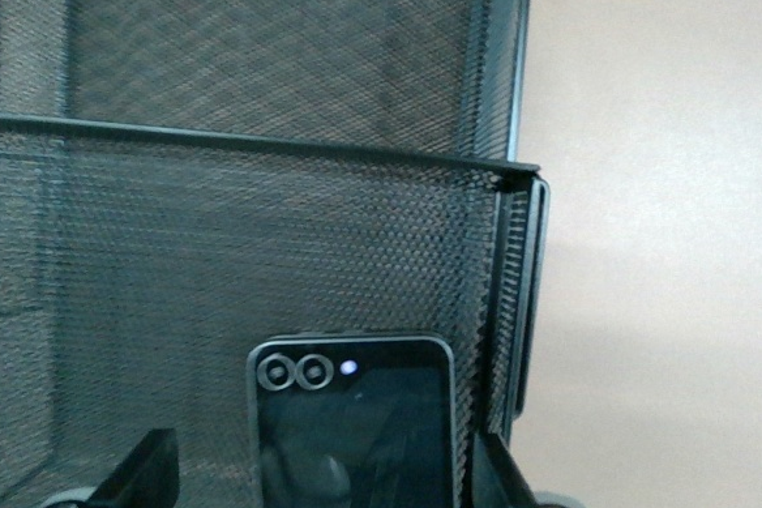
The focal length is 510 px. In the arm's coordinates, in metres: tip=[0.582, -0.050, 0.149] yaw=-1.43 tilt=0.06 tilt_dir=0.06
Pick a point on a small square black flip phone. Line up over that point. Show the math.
Small square black flip phone: pixel (350, 455)
Where the gripper would land: (333, 429)
Offset right in the image ≈ 0.006 m
Offset up in the image ≈ -0.009 m
Image right, in the arm's axes = (cos(yaw), sin(yaw)) = (cos(-1.43), sin(-1.43)) = (0.140, -0.990)
Image up, in the arm's axes = (-sin(yaw), cos(yaw)) = (0.990, 0.140)
Move = offset right · image right + offset up · image up = 0.006 · (0.140, -0.990) + (-0.009) · (0.990, 0.140) = (-0.008, -0.007) m
Target = tip + move = (0.582, -0.050) + (-0.008, -0.007) = (0.574, -0.057) m
Length of the move = √((-0.008)² + (-0.007)²) = 0.011 m
Lined up before the move (within 0.02 m)? 0.011 < 0.02, so yes
